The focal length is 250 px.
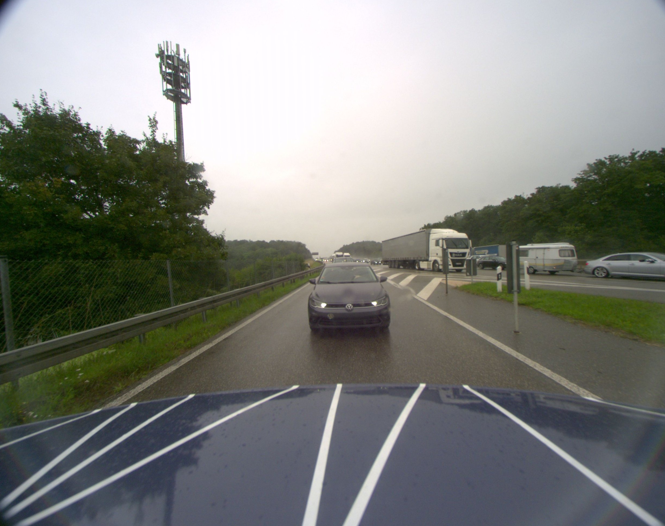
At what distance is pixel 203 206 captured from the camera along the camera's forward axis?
1157 cm

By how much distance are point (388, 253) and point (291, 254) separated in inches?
612

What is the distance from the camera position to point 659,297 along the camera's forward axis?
712 centimetres

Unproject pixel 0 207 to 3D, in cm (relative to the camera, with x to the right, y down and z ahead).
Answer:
(-782, -132, 605)

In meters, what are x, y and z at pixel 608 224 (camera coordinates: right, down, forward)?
(65.27, -9.18, 55.91)

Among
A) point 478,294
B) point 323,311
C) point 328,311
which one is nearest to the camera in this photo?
point 323,311

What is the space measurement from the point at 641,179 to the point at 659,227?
30.9 meters

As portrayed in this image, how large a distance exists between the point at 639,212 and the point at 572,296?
88017 mm

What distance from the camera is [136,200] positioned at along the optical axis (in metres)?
7.99

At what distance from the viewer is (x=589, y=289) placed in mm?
9060

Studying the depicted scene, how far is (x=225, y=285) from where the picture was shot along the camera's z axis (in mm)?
9766

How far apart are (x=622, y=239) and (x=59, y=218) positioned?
83367 mm

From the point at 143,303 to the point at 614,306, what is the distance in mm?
12456

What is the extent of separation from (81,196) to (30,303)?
3208 millimetres

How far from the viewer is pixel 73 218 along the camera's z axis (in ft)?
19.7

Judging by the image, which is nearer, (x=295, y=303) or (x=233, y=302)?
(x=233, y=302)

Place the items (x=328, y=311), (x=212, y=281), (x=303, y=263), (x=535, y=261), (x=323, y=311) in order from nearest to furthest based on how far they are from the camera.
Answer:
(x=323, y=311) < (x=328, y=311) < (x=212, y=281) < (x=535, y=261) < (x=303, y=263)

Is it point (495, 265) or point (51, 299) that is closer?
point (51, 299)

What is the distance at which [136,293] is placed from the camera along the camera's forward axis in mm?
7328

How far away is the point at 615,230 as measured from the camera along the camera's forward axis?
5449cm

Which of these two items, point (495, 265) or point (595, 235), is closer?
point (495, 265)

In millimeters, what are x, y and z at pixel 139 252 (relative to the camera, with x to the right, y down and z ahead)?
(-6313, -350, 8291)

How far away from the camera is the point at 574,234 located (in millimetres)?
60970
